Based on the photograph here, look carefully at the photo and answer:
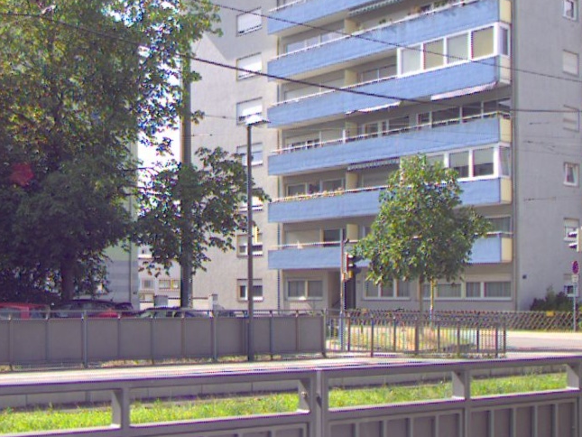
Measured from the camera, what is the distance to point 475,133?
45.2 meters

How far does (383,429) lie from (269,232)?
1808 inches

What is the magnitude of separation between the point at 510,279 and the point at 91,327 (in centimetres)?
3275

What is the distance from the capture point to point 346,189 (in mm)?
49955

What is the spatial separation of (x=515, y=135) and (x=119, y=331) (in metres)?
33.4

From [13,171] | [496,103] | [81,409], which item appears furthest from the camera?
[496,103]

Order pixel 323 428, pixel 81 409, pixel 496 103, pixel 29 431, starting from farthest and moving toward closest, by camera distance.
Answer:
pixel 496 103 > pixel 81 409 > pixel 323 428 > pixel 29 431

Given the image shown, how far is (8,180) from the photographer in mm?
26528

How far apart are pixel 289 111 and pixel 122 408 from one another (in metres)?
43.3

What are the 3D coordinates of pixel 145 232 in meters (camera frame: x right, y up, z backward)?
(-4.26, -0.38, -25.78)

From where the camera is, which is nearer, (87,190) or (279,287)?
(87,190)

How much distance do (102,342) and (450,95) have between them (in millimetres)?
35116

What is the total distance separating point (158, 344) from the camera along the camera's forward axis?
16.1m

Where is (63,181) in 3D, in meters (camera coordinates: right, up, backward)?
(-6.39, 1.05, -24.47)

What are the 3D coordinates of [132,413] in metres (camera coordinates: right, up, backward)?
(-1.87, -2.23, -10.31)

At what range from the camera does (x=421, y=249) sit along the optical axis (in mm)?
31632

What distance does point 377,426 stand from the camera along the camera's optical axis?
968 cm

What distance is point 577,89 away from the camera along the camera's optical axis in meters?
50.4

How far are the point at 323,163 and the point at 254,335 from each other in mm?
35543

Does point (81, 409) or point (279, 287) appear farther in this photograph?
point (279, 287)

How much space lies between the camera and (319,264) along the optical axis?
5253 cm

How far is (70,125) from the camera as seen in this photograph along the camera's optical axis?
88.6 ft

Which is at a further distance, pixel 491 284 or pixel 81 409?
pixel 491 284
